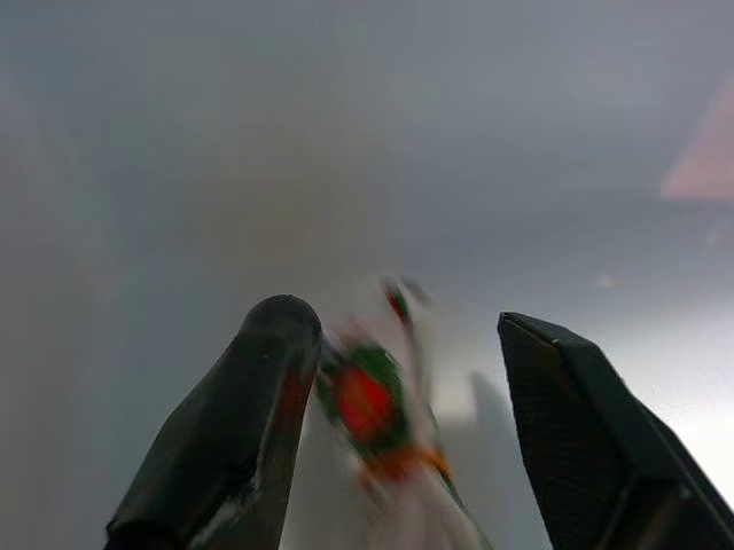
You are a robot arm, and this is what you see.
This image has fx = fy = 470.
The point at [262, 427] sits 6.1cm from the camera.
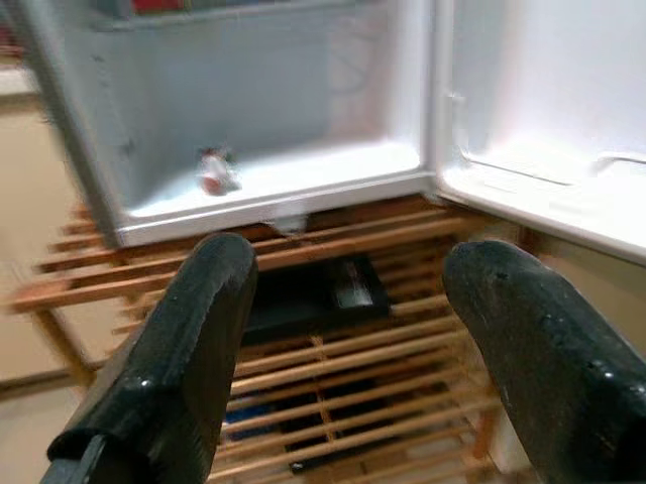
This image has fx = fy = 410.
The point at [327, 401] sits 63.8cm from the camera.
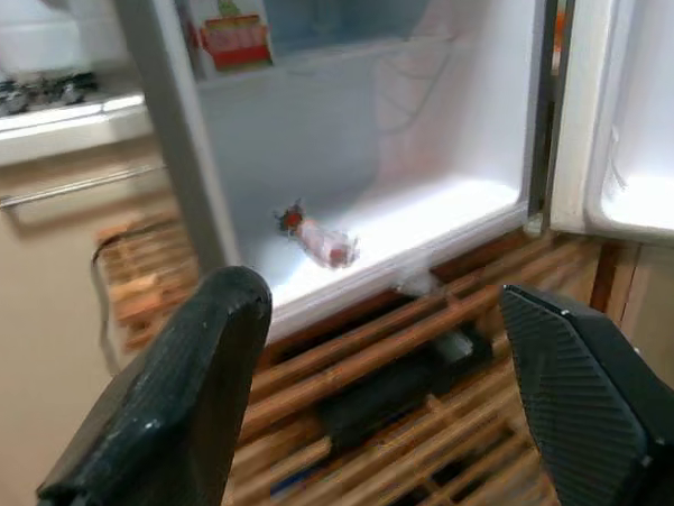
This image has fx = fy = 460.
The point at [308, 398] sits 38.6cm from the camera.
